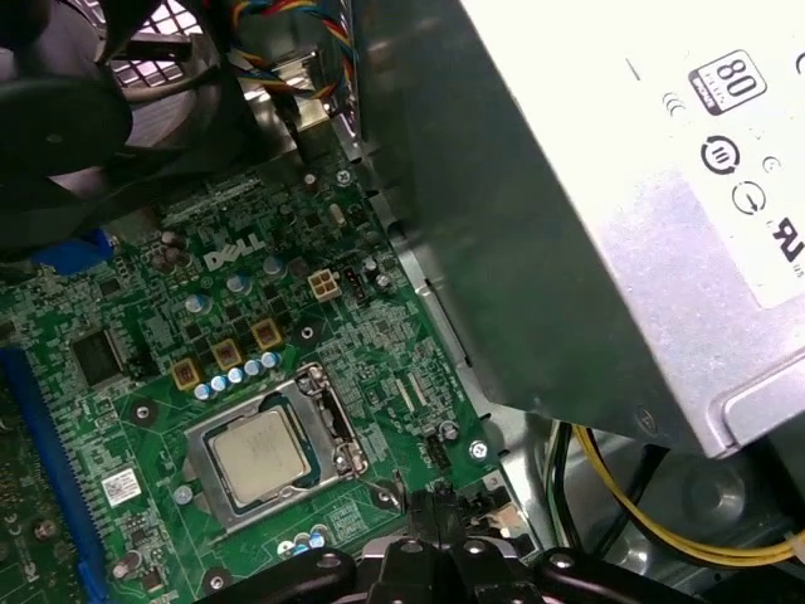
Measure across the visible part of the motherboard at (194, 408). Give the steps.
Real span ~ 16.3 cm
Endpoints: (52, 477), (419, 300)
Span in the image = sqrt((419 - 52)**2 + (477 - 300)**2) = 407 px
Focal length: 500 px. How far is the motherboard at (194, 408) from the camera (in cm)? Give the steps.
Depth = focal length * real span / span in the image = 500 * 16.3 / 407 = 20.0 cm
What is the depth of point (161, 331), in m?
0.211
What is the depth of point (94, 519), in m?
0.199
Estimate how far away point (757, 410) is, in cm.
7.5
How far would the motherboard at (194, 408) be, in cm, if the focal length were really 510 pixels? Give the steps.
Depth = focal length * real span / span in the image = 510 * 16.3 / 407 = 20.4 cm
